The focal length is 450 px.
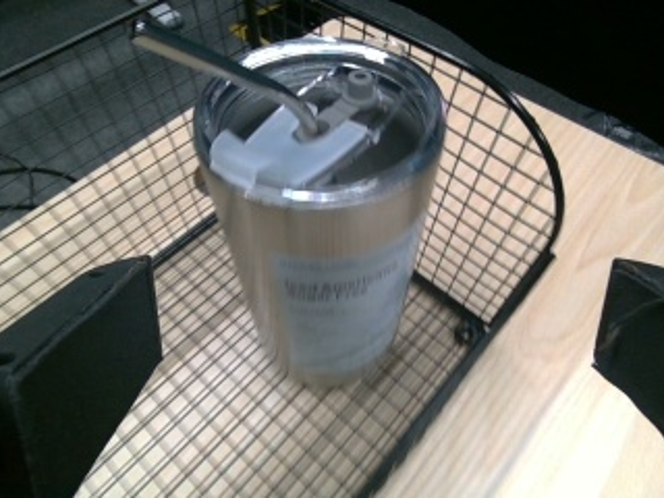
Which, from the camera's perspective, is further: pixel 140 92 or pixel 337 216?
pixel 140 92

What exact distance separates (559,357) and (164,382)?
0.813 feet

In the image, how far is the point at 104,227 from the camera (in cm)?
34.2

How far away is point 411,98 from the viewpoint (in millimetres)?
161

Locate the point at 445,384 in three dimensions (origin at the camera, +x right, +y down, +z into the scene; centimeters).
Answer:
(6.4, 7.7, 25.4)

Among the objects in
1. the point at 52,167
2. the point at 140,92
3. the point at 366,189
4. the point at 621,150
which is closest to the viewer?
the point at 366,189

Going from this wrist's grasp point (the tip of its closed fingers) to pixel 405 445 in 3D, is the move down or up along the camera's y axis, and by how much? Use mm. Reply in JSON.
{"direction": "down", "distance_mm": 100}

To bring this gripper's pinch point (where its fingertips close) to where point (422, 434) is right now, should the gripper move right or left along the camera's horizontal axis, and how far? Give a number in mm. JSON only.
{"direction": "right", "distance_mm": 40}

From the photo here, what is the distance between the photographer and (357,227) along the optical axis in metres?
0.143

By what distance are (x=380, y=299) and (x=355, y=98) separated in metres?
0.081

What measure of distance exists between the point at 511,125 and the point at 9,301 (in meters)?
0.421

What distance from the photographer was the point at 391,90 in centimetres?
16.8

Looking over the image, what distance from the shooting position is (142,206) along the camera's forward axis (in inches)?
13.92

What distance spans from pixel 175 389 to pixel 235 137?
0.187 m

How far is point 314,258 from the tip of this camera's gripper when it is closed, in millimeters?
43

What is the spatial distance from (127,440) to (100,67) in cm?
154.0

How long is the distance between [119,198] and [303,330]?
0.774 ft

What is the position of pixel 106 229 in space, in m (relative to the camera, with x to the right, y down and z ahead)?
(-0.170, -0.015, 0.341)

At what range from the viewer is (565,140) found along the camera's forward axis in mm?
393

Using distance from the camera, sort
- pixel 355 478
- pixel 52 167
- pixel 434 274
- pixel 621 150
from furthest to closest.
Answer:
pixel 52 167 → pixel 621 150 → pixel 434 274 → pixel 355 478

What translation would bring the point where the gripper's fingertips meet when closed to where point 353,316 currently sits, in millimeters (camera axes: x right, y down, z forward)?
(-1, 21, 77)

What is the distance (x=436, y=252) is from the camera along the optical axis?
0.318m

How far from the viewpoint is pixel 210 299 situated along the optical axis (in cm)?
30.7

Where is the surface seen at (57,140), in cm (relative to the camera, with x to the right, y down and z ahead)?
(-77.6, -30.8, 127.2)

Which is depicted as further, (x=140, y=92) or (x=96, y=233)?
(x=140, y=92)

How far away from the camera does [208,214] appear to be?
33.7cm

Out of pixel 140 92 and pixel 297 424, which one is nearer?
pixel 297 424
